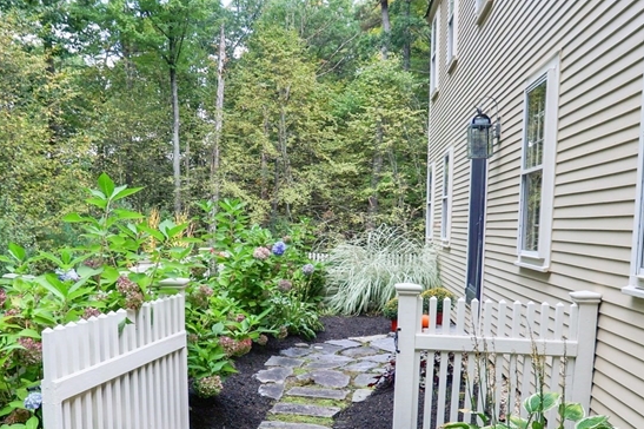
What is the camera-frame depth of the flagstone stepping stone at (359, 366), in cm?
539.5
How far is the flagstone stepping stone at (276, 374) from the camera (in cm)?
510.2
